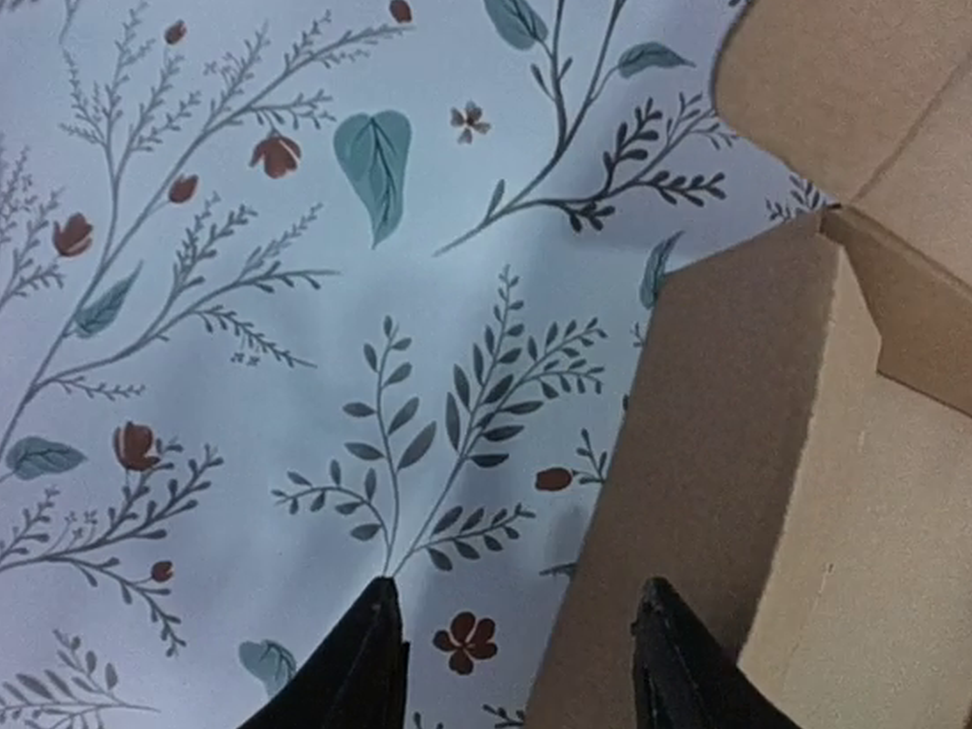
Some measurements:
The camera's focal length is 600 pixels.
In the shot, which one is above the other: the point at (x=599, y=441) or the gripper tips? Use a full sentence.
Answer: The point at (x=599, y=441) appears above the gripper tips in the shot.
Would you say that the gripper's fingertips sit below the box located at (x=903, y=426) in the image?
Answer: Yes.
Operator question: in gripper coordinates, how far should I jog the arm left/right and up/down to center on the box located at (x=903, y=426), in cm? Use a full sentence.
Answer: The in-plane displacement from the gripper axis to the box located at (x=903, y=426) amounts to 13.4 cm right and 2.9 cm down.
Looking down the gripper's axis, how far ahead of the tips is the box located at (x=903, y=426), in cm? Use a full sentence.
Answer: Only counting the approach direction, the box located at (x=903, y=426) is forward of the fingertip plane by 8.2 cm.
